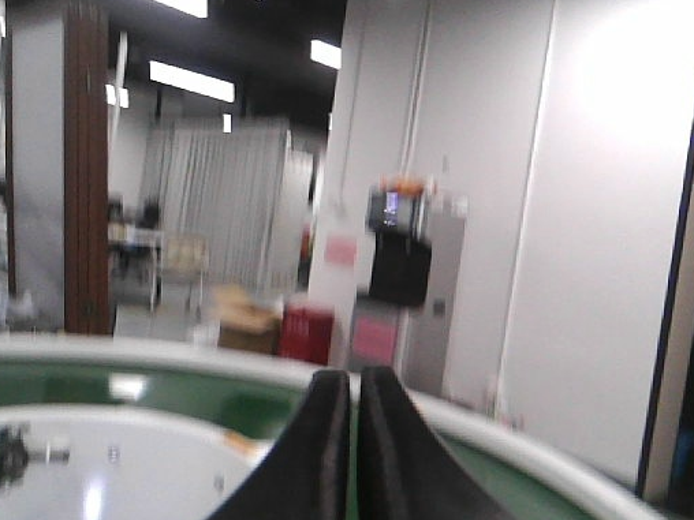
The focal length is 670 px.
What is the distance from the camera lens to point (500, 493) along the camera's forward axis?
1.134 meters

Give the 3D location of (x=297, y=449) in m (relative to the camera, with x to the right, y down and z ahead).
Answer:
(-0.007, 0.026, 0.092)

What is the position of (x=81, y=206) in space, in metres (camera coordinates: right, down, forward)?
(-0.775, -0.156, 1.993)

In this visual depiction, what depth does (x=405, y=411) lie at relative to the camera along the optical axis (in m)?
0.105

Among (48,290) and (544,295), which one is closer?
(48,290)

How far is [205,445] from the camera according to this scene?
108.1 cm

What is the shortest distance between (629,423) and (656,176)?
46.14 inches

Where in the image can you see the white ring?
(115, 455)

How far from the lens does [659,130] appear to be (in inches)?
124.69

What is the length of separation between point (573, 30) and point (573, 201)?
2.917 ft

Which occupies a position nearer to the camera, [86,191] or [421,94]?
[86,191]

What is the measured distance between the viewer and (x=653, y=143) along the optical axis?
10.446 feet

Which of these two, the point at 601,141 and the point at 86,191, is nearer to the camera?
the point at 86,191

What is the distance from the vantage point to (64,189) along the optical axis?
1.970 m

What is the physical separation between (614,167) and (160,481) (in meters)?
2.844

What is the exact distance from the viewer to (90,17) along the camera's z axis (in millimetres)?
1964

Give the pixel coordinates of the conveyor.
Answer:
[189,403]

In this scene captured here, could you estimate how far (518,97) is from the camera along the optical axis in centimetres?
368.6

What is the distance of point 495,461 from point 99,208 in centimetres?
137.1
